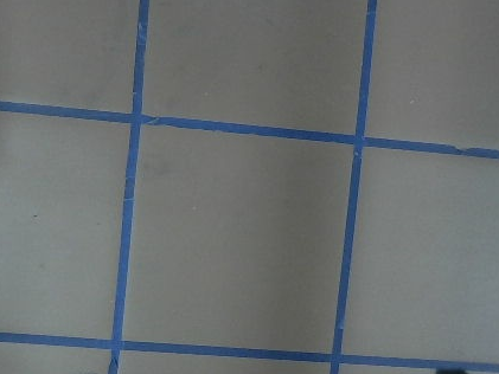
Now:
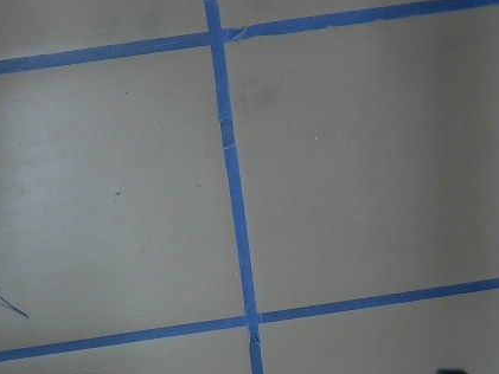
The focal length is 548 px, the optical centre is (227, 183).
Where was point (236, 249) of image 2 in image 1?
[116, 281]
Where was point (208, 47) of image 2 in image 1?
[128, 125]
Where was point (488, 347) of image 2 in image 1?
out of view
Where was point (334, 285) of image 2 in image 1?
[187, 330]
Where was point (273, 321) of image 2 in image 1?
[132, 349]
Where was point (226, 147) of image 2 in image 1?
[126, 199]
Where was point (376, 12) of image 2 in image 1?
[252, 128]
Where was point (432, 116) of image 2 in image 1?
[281, 211]
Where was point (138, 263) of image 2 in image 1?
[36, 275]
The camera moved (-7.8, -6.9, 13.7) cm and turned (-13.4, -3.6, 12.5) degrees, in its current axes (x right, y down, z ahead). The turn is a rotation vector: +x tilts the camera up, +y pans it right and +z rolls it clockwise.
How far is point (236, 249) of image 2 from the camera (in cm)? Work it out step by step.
In image 1: (116, 281)
Lens distortion: small
Corrected for the turn = (116, 281) rotated by (13.4, 3.6, -12.5) degrees = (162, 170)
Parallax in y = 170 - 249 = -79 px
Pixels from centre = 170 - 183 = -13 px
Depth = (focal length * move down - pixels from centre * move ahead) / parallax = (548 * (-6.9) - (-13) * 13.7) / (-79) = (-3781.2 - (-178.1)) / (-79) = -3603.1 / (-79) = 45.6 cm
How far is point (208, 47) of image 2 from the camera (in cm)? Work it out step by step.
In image 1: (128, 125)
Lens distortion: small
Corrected for the turn = (128, 125) rotated by (13.4, 3.6, -12.5) degrees = (134, 13)
Parallax in x = 134 - 208 = -74 px
Pixels from centre = 134 - 227 = -93 px
Depth = (focal length * move right - pixels from centre * move ahead) / parallax = (548 * (-7.8) - (-93) * 13.7) / (-74) = (-4274.4 - (-1274.1)) / (-74) = -3000.3 / (-74) = 40.5 cm
